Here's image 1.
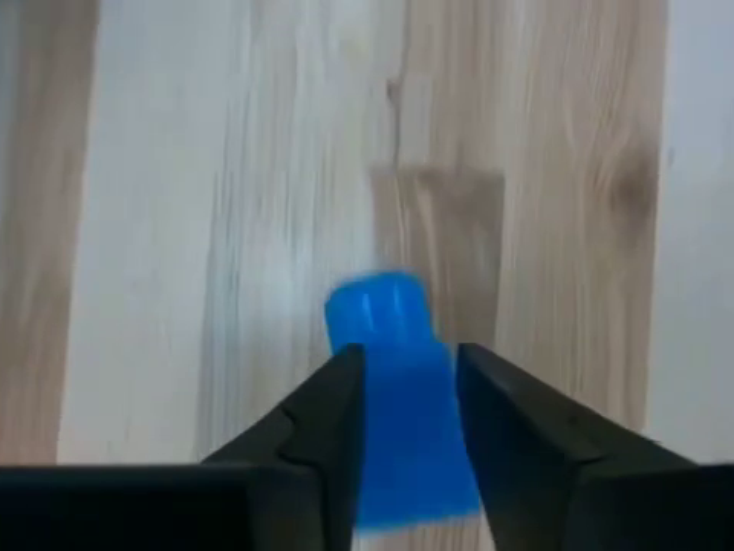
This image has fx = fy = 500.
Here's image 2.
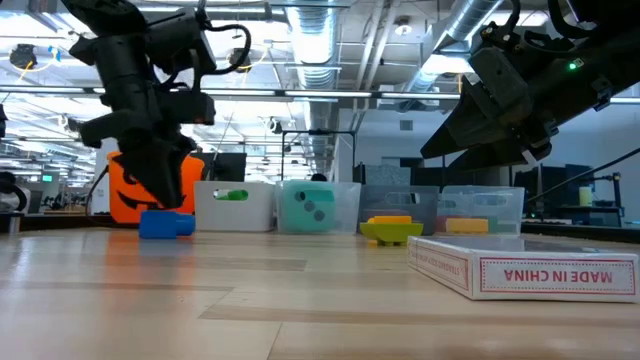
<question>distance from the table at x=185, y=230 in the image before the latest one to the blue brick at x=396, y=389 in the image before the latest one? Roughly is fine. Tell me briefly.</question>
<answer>My estimate is 3in.</answer>
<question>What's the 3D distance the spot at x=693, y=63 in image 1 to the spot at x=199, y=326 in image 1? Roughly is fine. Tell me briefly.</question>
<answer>Roughly 7in.</answer>
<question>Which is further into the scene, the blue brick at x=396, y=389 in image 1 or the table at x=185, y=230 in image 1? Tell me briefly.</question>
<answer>Farther: the table</answer>
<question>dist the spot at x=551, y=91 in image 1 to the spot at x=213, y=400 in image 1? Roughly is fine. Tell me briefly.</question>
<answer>5in or so.</answer>
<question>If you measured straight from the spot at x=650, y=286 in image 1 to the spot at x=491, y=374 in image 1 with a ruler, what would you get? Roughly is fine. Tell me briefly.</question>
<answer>Around 3in.</answer>
